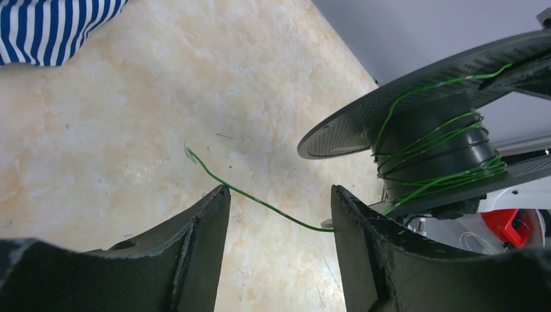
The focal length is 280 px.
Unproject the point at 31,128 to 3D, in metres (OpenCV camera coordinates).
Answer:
(-0.206, -0.023, 0.230)

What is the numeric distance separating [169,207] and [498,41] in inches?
11.40

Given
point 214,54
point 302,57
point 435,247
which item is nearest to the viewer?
point 435,247

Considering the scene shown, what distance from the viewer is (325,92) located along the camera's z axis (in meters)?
0.513

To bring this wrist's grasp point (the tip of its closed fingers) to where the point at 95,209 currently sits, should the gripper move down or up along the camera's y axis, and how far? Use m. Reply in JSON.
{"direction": "down", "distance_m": 0.028}

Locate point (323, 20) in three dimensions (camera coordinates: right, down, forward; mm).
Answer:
(87, -274, 566)

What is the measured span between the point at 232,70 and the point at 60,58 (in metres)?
0.191

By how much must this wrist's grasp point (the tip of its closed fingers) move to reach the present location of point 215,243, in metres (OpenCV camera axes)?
(-0.026, 0.016, -0.035)

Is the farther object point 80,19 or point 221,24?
point 221,24

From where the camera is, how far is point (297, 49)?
48.9cm

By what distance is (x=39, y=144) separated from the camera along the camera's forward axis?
230mm

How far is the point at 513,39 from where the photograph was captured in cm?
14.2

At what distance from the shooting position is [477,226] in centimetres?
75.0

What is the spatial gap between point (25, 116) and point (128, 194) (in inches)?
4.02

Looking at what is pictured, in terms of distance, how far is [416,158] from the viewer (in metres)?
0.193

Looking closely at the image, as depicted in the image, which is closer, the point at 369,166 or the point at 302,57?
the point at 302,57

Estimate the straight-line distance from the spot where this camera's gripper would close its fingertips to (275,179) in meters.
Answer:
0.239

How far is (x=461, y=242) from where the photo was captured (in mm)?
743

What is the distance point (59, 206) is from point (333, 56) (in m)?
0.498

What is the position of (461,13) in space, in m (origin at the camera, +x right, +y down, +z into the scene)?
(0.366, -0.286, 0.559)

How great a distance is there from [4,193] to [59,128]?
63mm

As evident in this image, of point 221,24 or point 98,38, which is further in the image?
point 221,24

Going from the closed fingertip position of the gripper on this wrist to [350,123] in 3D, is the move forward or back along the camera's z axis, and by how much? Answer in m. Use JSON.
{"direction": "forward", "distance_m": 0.035}

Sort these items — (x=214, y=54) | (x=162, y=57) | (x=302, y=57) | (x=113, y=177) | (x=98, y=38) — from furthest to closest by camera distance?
(x=302, y=57)
(x=214, y=54)
(x=162, y=57)
(x=98, y=38)
(x=113, y=177)

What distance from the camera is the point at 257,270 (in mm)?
336

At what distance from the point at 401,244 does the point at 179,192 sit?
263mm

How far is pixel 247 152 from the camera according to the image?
1.207 ft
